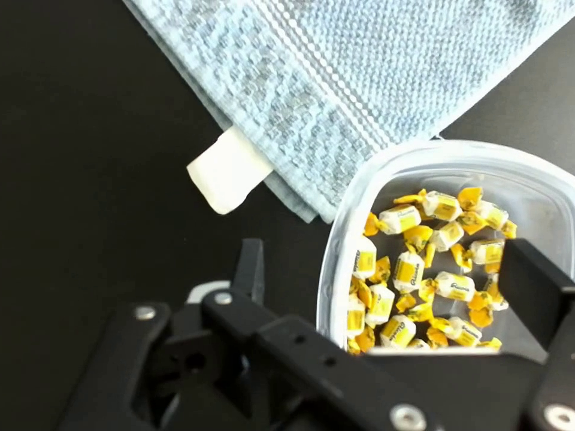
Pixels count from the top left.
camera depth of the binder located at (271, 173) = No binder visible.
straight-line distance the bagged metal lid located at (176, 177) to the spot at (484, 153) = Not in view.
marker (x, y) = Not in the image.
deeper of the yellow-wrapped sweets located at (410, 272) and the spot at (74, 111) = The yellow-wrapped sweets located at (410, 272).
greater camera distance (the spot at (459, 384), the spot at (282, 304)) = The spot at (282, 304).
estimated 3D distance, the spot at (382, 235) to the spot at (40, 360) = 212 mm.
